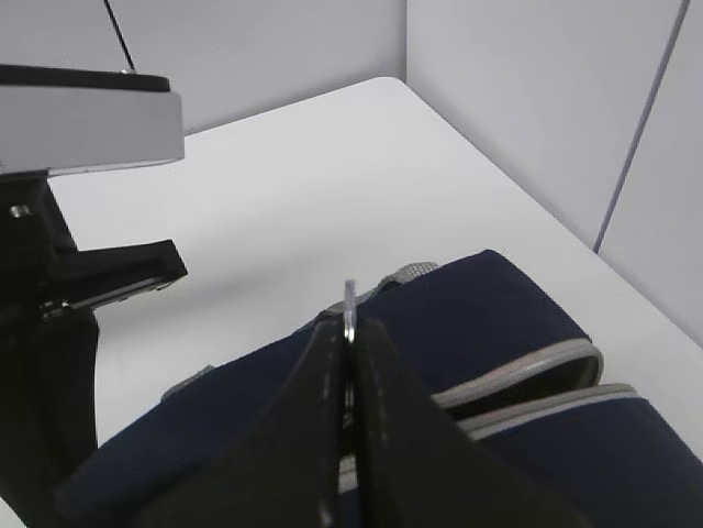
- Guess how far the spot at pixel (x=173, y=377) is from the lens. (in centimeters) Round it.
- 46 centimetres
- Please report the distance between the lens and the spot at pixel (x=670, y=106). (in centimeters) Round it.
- 40 centimetres
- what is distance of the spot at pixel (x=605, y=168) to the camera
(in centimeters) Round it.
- 48 centimetres
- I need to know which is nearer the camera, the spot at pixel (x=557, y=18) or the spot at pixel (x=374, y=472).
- the spot at pixel (x=374, y=472)
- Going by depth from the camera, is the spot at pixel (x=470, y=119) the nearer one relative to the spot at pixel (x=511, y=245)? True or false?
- false
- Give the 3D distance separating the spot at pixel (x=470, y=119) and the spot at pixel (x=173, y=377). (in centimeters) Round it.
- 46 centimetres
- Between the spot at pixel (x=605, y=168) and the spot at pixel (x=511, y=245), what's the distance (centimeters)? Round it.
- 11 centimetres
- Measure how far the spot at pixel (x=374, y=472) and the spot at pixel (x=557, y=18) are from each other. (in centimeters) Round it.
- 51 centimetres
